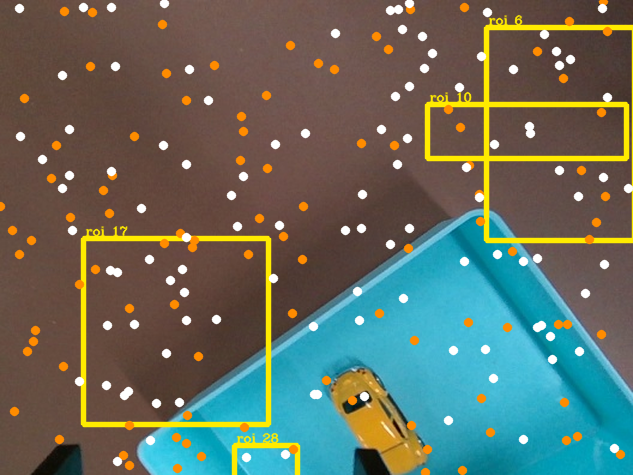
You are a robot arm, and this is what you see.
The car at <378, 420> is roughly 45 mm across.
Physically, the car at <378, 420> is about 103 mm in length.
